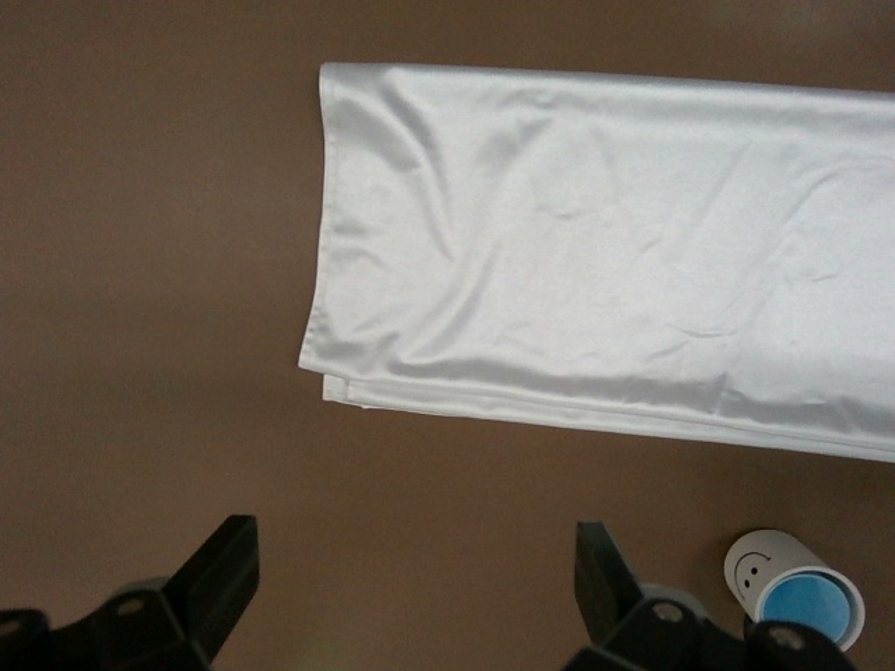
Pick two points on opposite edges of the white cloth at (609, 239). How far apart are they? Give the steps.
True size ≈ 34.8 cm
Edge pixels: (595, 428), (621, 78)
Size in pixels = √((621 − 595)² + (428 − 78)²) = 351 px
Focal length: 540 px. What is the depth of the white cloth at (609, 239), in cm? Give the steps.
Distance = focal length × true size ÷ size in pixels = 540 × 34.8 ÷ 351 = 53.5 cm
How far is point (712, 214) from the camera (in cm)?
53.3
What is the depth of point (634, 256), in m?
0.545
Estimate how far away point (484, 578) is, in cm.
60.1
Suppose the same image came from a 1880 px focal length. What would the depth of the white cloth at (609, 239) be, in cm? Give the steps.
Distance = focal length × true size ÷ size in pixels = 1880 × 34.8 ÷ 351 = 186.4 cm
